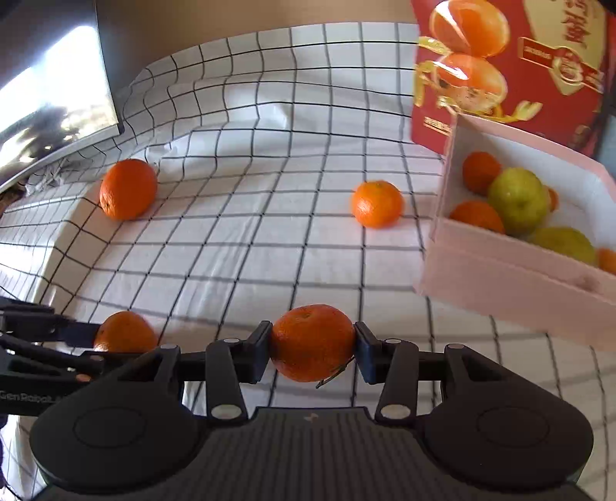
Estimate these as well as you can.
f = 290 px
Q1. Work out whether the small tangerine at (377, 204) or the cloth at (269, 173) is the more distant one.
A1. cloth

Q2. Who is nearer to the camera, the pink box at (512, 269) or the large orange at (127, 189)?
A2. pink box

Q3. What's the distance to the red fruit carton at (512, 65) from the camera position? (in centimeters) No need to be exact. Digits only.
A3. 19

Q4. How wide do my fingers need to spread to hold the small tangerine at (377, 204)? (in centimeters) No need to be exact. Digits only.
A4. 4

